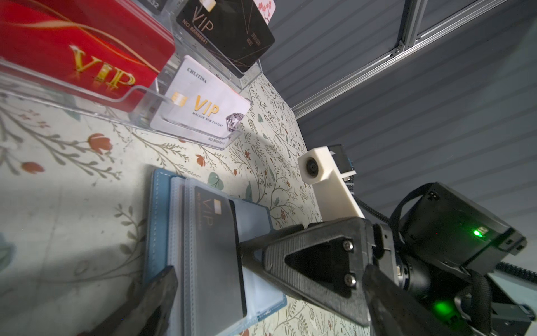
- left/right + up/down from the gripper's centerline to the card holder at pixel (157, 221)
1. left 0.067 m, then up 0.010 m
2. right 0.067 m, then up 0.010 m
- 1
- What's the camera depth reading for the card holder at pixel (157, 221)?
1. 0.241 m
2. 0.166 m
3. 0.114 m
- 3
